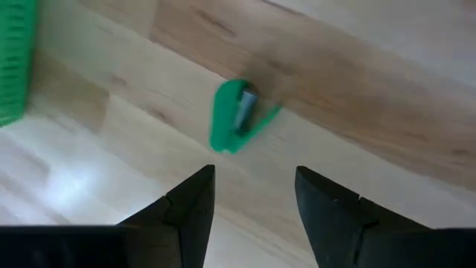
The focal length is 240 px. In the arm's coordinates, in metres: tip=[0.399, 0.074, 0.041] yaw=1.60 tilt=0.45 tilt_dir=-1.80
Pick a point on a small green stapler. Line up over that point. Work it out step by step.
Small green stapler: at (238, 117)
Going straight down, the gripper lands at: (280, 157)
Gap right in the image ≈ -0.018 m
Gap up in the image ≈ 0.025 m
Image right, in the arm's axes = (cos(yaw), sin(yaw)) = (cos(1.60), sin(1.60)) = (-0.029, 1.000)
Image up, in the arm's axes = (-sin(yaw), cos(yaw)) = (-1.000, -0.029)
Move = gap right · image right + gap up · image up = -0.018 · (-0.029, 1.000) + 0.025 · (-1.000, -0.029) = (-0.024, -0.019) m
Target = tip + move = (0.399, 0.074) + (-0.024, -0.019) = (0.375, 0.055) m
Distance to move = √((-0.024)² + (-0.019)²) = 0.031 m
Lined up before the move (within 0.02 m)? 0.031 ≥ 0.02, so no
